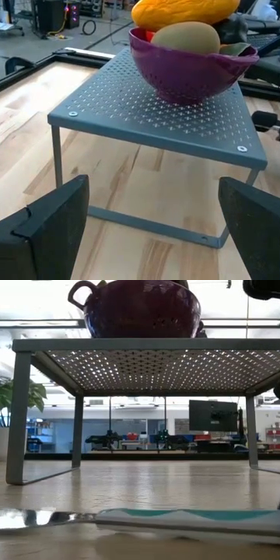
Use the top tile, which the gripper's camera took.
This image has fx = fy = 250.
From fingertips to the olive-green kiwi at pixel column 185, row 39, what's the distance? 18.8 cm
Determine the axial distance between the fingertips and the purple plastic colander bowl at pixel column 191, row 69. 16.3 cm
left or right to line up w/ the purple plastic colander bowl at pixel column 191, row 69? Right
